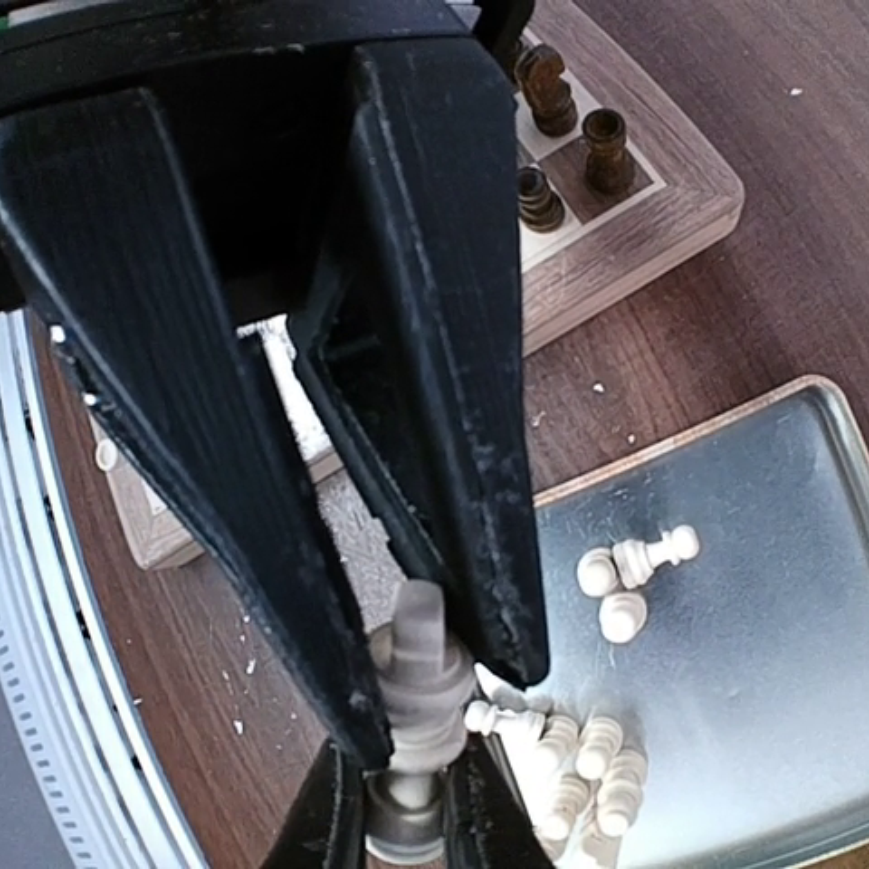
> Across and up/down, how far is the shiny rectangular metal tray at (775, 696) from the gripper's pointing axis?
13.2 cm to the right, 6.9 cm down
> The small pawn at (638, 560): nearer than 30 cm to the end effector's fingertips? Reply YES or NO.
YES
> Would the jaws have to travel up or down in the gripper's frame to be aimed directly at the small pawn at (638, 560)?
down
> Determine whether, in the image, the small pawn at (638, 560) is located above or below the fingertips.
above
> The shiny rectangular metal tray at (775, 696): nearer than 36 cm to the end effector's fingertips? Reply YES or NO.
YES
